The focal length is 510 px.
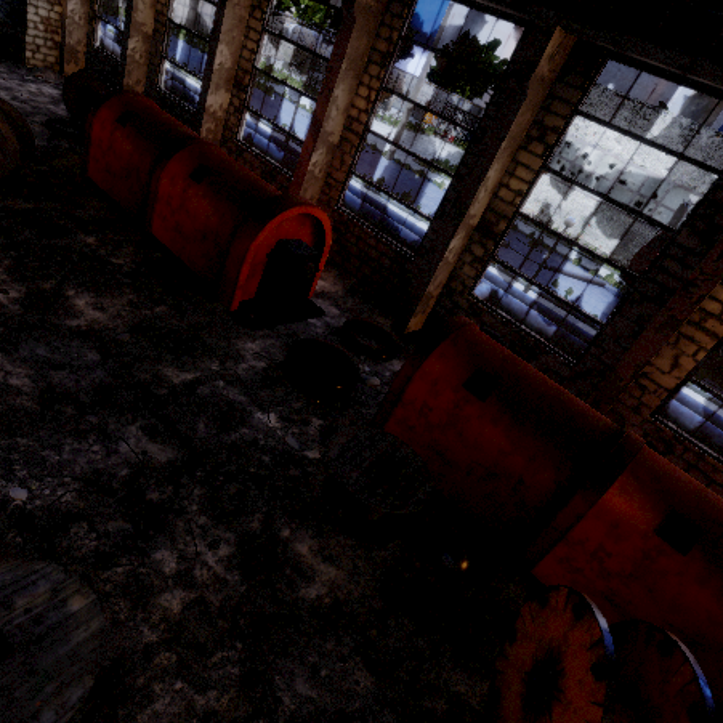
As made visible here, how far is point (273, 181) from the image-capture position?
1520 centimetres

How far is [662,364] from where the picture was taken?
10226 millimetres

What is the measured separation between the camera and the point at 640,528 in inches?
262

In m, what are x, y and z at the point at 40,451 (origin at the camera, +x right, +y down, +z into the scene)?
(-3.95, 1.10, 5.99)

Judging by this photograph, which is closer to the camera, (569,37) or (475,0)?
(569,37)

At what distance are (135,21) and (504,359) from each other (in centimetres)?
1682

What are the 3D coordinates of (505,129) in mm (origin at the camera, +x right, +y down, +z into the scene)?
(2734, -4464, 10287)

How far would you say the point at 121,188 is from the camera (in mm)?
11883

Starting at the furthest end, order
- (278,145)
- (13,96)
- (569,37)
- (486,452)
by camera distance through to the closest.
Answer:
(278,145)
(13,96)
(569,37)
(486,452)

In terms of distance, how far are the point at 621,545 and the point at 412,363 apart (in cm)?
367

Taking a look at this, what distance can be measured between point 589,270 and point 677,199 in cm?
2346

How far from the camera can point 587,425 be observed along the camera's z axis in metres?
7.37

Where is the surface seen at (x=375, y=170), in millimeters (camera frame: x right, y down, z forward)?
(691, -10610, 29155)

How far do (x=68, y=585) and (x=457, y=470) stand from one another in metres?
5.46

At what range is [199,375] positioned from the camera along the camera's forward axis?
831 centimetres

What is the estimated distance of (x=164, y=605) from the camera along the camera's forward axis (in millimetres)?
5095

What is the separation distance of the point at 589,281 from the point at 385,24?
17.7m

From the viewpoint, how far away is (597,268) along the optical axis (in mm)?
27779

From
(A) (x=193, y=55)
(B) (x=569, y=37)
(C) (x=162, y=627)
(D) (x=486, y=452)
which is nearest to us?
(C) (x=162, y=627)

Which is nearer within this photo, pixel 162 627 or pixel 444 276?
pixel 162 627

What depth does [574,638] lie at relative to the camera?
4.92 meters

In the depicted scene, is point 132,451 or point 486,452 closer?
point 132,451

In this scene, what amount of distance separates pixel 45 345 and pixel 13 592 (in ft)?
15.4
